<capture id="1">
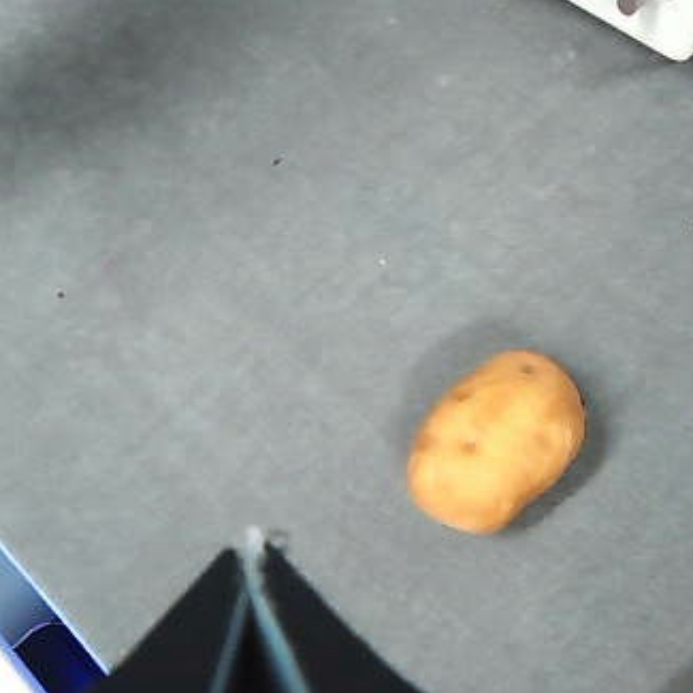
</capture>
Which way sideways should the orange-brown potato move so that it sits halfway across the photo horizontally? left
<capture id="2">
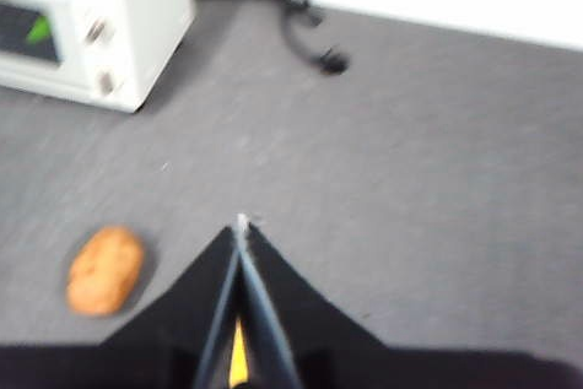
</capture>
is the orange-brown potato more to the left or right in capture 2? left
